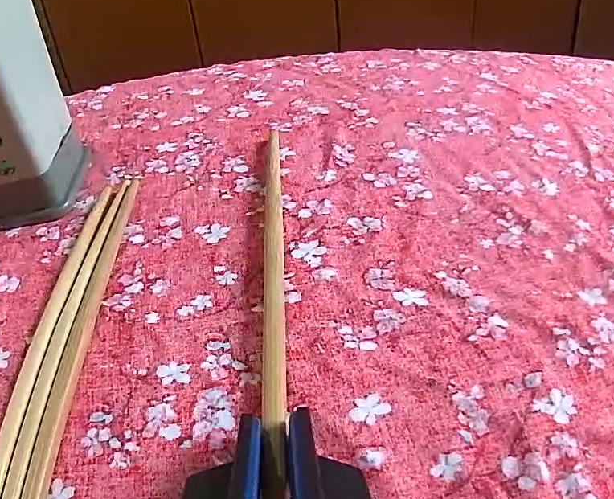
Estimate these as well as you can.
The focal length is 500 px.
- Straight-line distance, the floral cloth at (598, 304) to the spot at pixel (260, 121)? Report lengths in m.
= 0.179
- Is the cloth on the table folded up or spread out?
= Spread out
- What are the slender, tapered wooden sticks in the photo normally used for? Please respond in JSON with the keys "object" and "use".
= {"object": "chopsticks", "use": "picking up and eating food"}
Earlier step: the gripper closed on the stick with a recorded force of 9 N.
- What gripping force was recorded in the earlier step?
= 9 N
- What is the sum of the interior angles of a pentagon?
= 540 degrees
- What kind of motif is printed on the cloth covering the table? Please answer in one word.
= Floral
